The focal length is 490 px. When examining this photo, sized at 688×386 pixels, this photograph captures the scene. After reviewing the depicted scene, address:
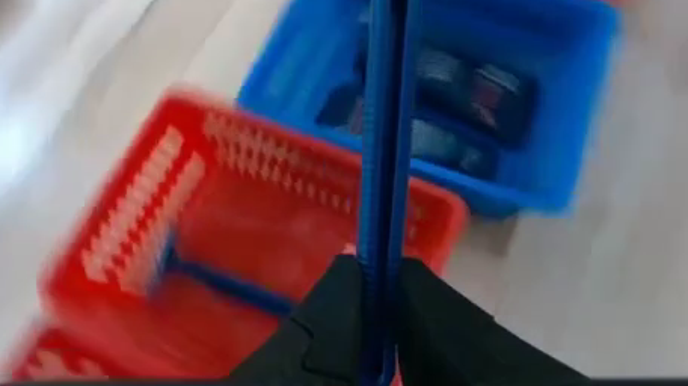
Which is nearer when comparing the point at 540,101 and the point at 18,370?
the point at 18,370

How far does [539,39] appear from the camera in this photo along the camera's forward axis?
25.7cm

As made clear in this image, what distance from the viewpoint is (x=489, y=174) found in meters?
0.24

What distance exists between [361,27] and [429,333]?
0.24 m

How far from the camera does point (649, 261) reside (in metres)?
0.23

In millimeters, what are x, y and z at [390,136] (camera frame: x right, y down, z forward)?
(9, -11, 95)

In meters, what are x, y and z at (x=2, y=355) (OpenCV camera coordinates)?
(-0.178, 0.084, 0.246)

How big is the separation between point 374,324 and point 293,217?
16.5 centimetres

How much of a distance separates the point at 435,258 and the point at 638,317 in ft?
0.34

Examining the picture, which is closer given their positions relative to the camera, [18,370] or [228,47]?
[18,370]

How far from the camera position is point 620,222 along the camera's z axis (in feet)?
0.79

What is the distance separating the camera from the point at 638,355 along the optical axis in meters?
0.22

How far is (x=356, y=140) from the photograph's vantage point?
211mm

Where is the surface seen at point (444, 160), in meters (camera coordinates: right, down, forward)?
(0.049, -0.016, 0.240)

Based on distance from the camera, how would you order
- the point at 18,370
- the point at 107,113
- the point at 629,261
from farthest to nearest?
the point at 107,113 > the point at 629,261 > the point at 18,370

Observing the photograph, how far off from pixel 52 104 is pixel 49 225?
0.08 meters

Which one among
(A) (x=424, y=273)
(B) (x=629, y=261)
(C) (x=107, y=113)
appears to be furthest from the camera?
(C) (x=107, y=113)

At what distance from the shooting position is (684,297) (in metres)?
0.22

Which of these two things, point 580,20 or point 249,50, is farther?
point 249,50

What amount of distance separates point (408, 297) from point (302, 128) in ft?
0.46

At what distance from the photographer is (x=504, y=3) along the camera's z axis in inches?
9.68

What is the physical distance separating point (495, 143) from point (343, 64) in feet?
0.32

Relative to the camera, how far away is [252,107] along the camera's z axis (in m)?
0.23
